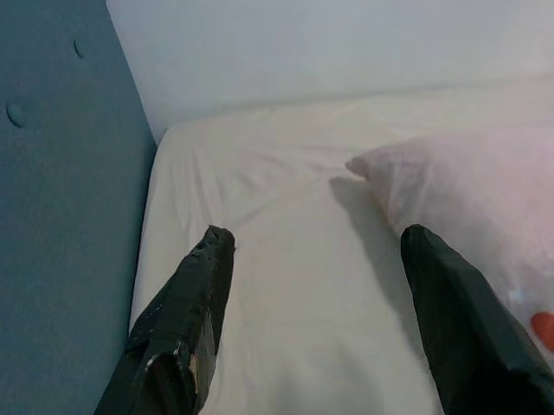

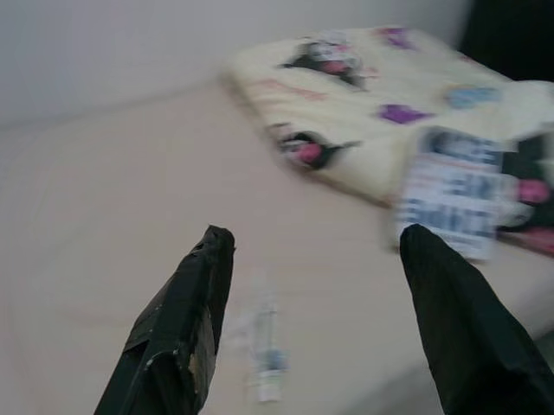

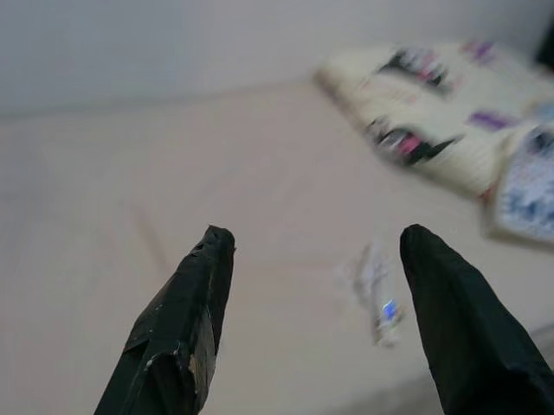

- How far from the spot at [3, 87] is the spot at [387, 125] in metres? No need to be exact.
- Roughly 0.92 m.
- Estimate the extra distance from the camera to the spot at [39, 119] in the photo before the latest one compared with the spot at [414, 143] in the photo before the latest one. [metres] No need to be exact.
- Depth difference is 0.28 m.
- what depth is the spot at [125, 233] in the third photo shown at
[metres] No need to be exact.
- Depth: 0.61 m.
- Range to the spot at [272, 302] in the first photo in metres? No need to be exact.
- About 0.48 m.
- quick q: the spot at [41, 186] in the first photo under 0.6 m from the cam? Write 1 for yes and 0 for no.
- 1
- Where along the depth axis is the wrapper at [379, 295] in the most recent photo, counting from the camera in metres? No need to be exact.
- That's 0.52 m.
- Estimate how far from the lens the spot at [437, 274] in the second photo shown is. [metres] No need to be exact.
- That's 0.08 m.
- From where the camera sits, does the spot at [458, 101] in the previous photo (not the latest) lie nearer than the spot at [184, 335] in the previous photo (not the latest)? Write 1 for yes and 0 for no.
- 0
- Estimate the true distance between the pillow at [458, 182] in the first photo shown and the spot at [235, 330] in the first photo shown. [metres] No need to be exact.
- I get 0.33 m.
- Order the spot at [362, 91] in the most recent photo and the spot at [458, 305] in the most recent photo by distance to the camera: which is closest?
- Closer: the spot at [458, 305] in the most recent photo
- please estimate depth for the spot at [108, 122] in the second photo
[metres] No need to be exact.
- Approximately 0.85 m.
